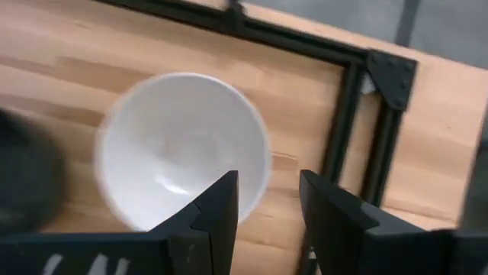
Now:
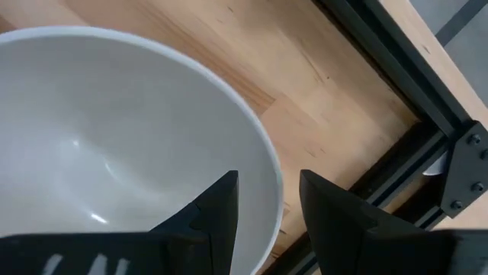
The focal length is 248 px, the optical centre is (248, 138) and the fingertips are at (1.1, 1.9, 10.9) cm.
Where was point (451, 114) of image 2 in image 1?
[354, 52]
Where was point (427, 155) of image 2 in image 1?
[357, 81]
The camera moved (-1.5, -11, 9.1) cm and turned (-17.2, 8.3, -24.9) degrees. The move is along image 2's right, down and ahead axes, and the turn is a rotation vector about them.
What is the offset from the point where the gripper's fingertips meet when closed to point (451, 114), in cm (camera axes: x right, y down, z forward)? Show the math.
In image 1: (354, 52)
Lens distortion: small
Without the rotation = (354, 52) rotated by (17.2, -8.3, 24.9) degrees = (369, 20)
Disparity in y = 20 - 114 = -94 px
Pixels from centre = 20 - 138 = -118 px
Depth = (focal length * move down - pixels from centre * move ahead) / disparity = (248 * (-11) - (-118) * 9.1) / (-94) = (-2728 - (-1073.8)) / (-94) = -1654.2 / (-94) = 17.6 cm
Right of the camera: about 14.6 cm
Down from the camera: about -1.8 cm
Offset = (right, down, depth) - fingertips = (14.6, -1.8, 17.6) - (1.1, 1.9, 10.9) = (13.5, -3.7, 6.7) cm
Would the fingertips close on that exact spot? no
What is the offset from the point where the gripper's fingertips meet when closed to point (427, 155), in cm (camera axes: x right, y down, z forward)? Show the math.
In image 1: (357, 81)
Lens distortion: small
Without the rotation = (357, 81) rotated by (17.2, -8.3, 24.9) degrees = (355, 51)
Disparity in y = 51 - 155 = -104 px
Pixels from centre = 51 - 138 = -87 px
Depth = (focal length * move down - pixels from centre * move ahead) / disparity = (248 * (-11) - (-87) * 9.1) / (-104) = (-2728 - (-791.7)) / (-104) = -1936.3 / (-104) = 18.6 cm
Right of the camera: about 13.6 cm
Down from the camera: about 1.3 cm
Offset = (right, down, depth) - fingertips = (13.6, 1.3, 18.6) - (1.1, 1.9, 10.9) = (12.5, -0.6, 7.7) cm
Would the fingertips close on that exact spot? no
